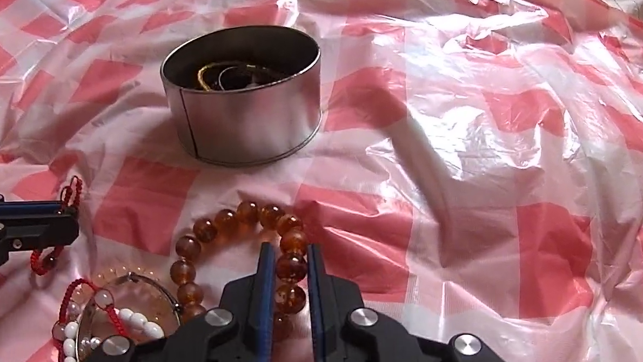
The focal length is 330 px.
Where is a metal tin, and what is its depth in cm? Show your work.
Position in the image: (258, 124)
Edges: (167, 97), (319, 94)
Size in pixels = sqrt((319 - 167)^2 + (97 - 94)^2) = 152 px
True size: about 8.8 cm
Distance = focal length * true size / size in pixels = 330 * 8.8 / 152 = 19.1 cm
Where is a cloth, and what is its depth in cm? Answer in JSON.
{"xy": [510, 172], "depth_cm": 14.5}
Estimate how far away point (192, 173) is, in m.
0.180
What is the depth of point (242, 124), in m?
0.175
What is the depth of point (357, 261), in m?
0.137
